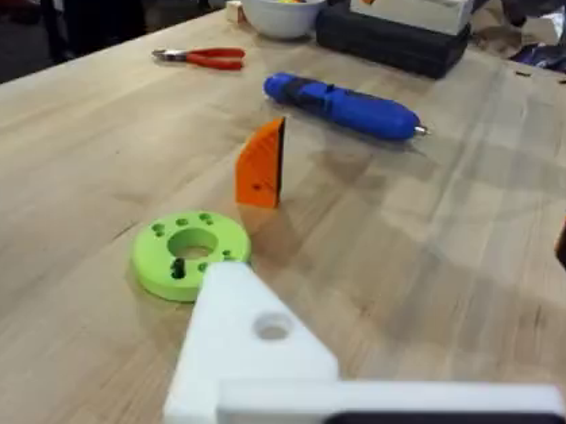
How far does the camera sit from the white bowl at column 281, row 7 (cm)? 79.8
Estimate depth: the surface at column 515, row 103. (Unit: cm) 71.8
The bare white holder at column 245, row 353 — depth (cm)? 12.6
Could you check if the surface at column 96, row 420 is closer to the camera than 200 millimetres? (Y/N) N
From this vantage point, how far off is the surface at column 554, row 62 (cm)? 142.3
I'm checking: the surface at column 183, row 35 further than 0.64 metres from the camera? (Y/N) Y
